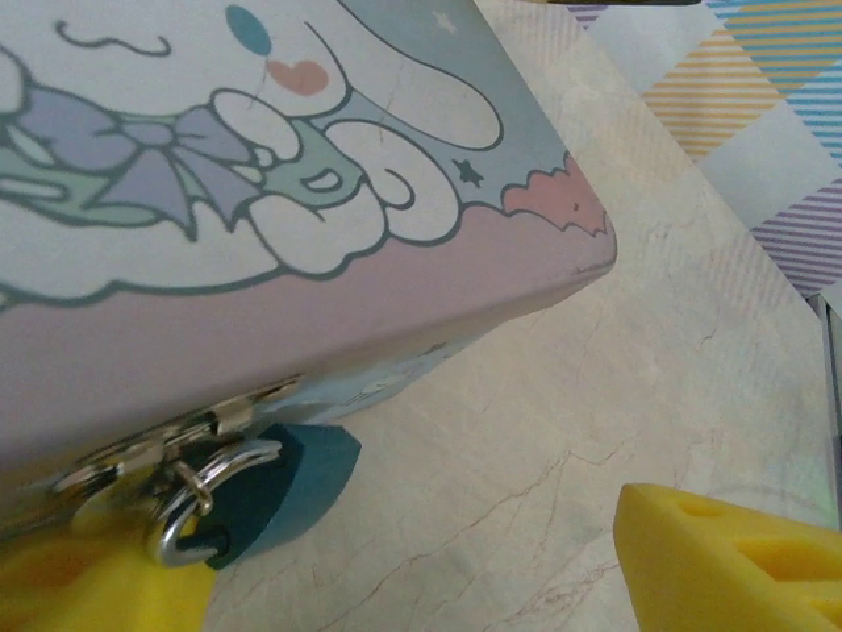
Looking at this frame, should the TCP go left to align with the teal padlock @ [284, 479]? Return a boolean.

True

